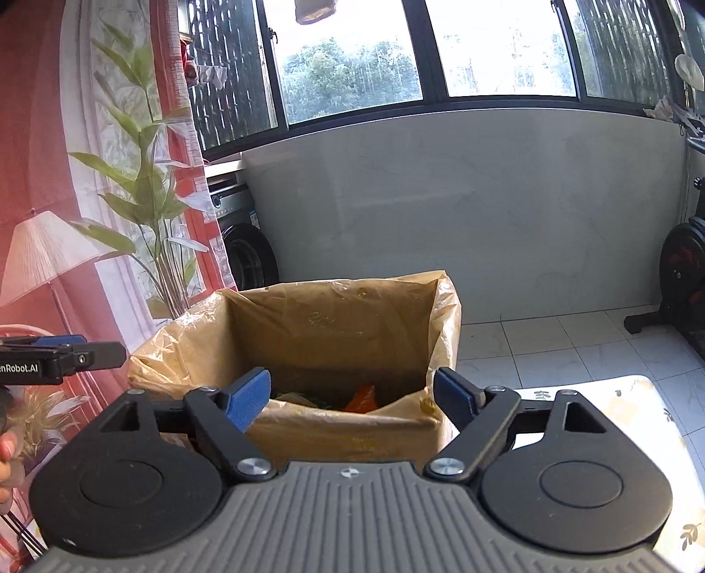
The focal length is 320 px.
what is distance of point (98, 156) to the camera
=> approx. 47.1 centimeters
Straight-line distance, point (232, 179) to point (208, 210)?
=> approx. 63.0 centimeters
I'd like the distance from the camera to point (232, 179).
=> approx. 133.2 centimeters
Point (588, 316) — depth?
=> approx. 130.4 centimeters
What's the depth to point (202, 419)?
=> approx. 7.3 centimeters
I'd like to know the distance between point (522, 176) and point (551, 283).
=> approx. 51.7 centimeters
